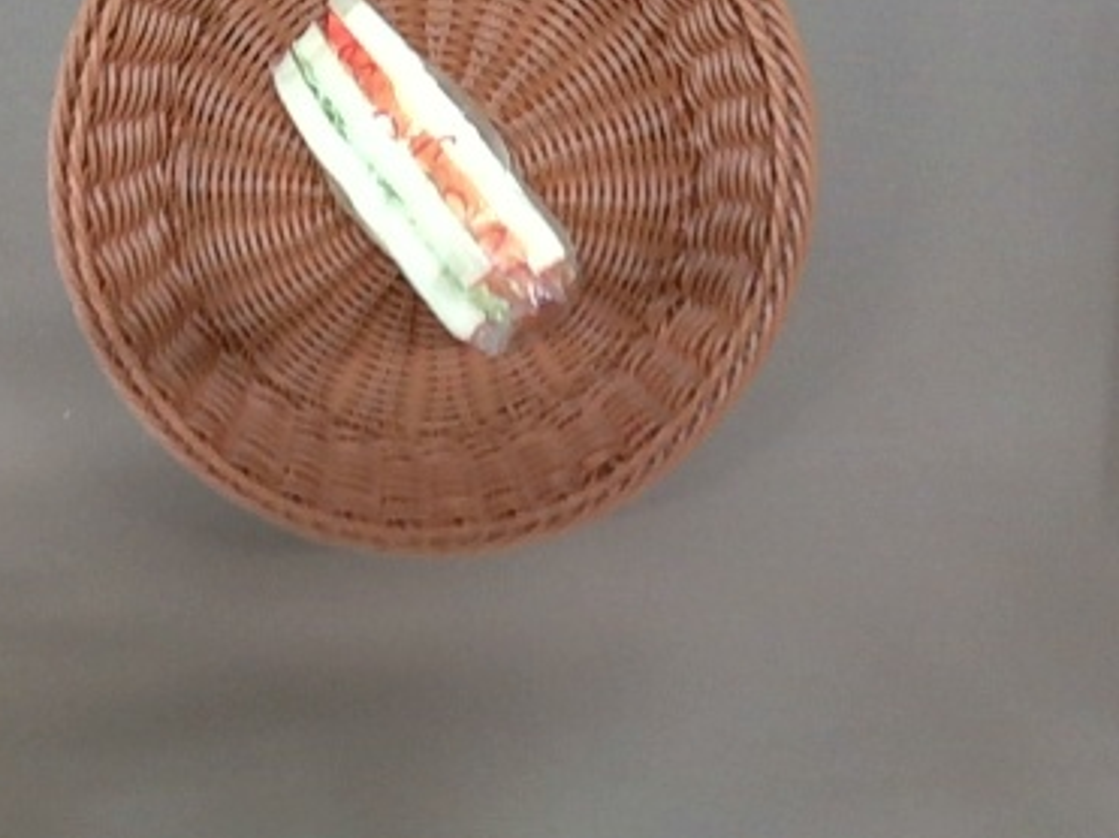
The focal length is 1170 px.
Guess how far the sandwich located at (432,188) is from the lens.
399mm.
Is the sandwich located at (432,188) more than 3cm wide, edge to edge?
Yes.
